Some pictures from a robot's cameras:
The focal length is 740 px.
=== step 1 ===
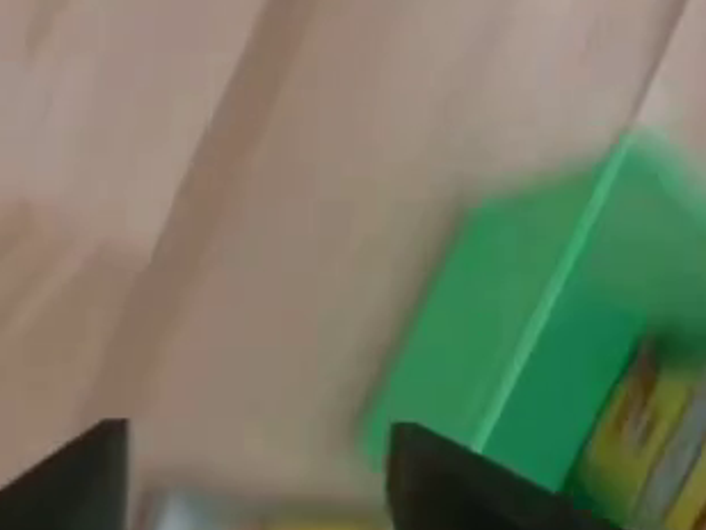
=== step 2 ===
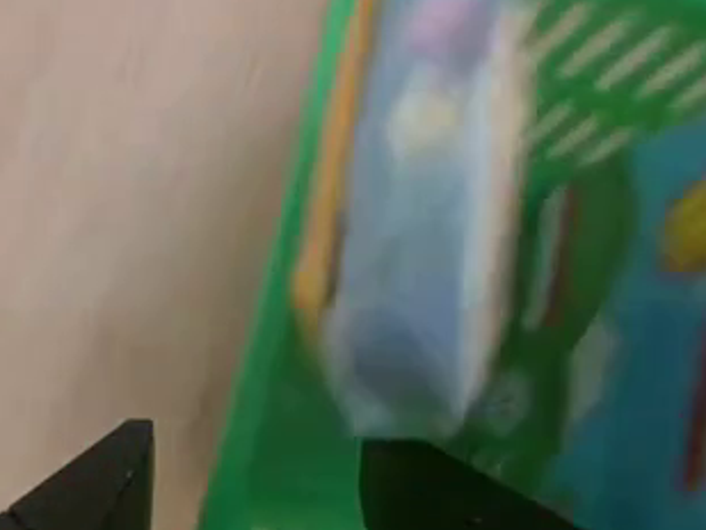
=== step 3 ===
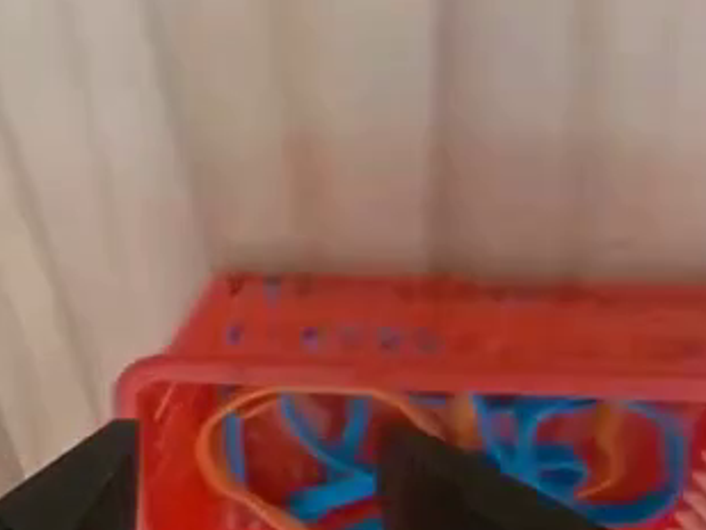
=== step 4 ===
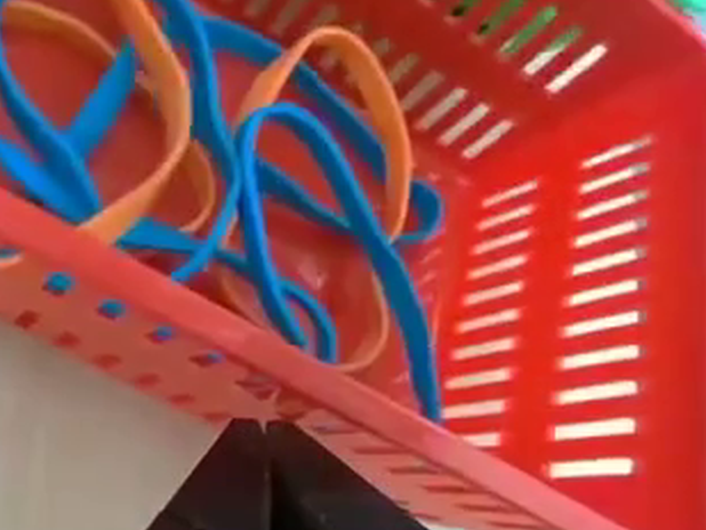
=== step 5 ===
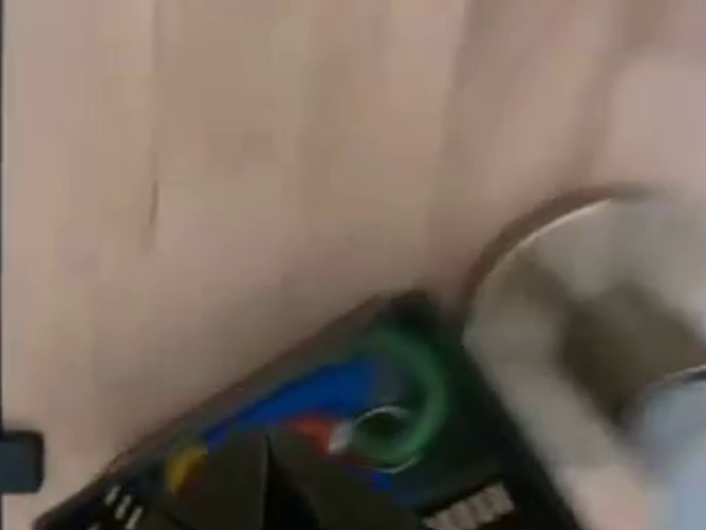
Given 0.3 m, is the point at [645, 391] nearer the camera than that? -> yes
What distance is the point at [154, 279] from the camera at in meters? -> 0.271 m
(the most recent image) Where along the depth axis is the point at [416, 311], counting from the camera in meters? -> 0.250 m
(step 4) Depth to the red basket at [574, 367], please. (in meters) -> 0.296 m
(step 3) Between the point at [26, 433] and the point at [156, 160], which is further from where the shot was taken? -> the point at [26, 433]
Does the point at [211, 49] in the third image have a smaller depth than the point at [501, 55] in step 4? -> yes
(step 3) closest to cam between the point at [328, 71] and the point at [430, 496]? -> the point at [430, 496]
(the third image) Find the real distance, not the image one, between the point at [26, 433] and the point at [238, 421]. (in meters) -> 0.062 m
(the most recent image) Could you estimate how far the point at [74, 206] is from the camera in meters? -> 0.261 m
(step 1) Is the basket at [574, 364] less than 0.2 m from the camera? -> no
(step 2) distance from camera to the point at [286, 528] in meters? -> 0.149 m
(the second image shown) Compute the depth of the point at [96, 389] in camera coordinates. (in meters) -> 0.144 m
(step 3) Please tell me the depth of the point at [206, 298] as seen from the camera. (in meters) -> 0.164 m
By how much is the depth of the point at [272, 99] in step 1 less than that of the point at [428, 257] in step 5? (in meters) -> 0.070 m
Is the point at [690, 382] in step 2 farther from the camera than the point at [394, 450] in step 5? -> no
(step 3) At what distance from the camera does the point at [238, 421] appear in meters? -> 0.184 m
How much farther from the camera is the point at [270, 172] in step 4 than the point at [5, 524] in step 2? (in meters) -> 0.241 m
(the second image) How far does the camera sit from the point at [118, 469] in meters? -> 0.080 m
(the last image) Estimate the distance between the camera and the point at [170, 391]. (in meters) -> 0.283 m
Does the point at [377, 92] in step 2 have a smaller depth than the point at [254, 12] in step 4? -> yes
